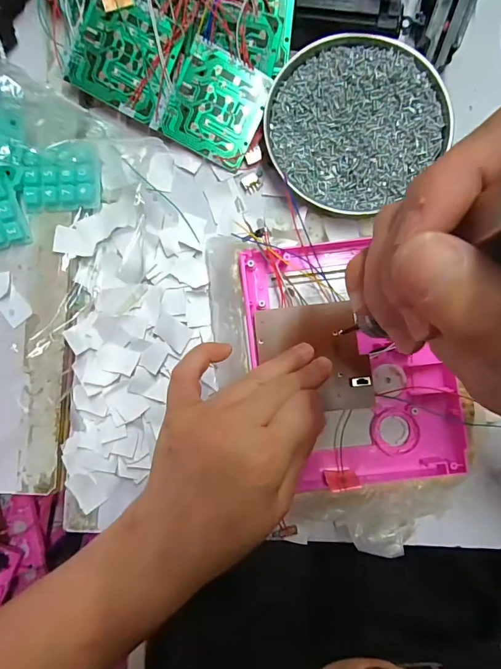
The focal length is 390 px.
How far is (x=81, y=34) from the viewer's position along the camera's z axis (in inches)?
11.10

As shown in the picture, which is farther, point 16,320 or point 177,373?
point 16,320

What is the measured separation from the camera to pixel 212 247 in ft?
0.938

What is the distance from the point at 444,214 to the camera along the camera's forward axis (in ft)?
0.329

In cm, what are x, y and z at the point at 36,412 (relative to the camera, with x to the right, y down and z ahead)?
(-15.9, 5.8, 29.1)

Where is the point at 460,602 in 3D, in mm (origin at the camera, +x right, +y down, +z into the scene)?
(173, 220, 323)

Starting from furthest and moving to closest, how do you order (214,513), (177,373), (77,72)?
(77,72)
(177,373)
(214,513)

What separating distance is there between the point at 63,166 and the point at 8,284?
3.86 inches

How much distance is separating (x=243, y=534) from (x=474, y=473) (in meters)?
0.198

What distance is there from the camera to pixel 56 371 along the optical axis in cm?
29.4

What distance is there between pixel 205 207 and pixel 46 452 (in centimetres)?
22.2

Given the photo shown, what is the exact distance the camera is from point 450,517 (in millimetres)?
295

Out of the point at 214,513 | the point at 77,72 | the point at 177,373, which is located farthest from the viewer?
the point at 77,72

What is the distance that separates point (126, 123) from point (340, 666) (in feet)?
1.268

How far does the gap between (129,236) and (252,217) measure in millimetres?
98

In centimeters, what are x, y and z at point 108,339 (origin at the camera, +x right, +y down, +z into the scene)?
(-11.0, 0.4, 30.1)

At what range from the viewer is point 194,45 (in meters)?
0.288

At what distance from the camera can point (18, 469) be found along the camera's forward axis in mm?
288

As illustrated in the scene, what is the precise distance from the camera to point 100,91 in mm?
293

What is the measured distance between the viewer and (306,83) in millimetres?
300

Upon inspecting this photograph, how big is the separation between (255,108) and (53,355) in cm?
24.2

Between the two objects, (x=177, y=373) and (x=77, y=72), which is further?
(x=77, y=72)
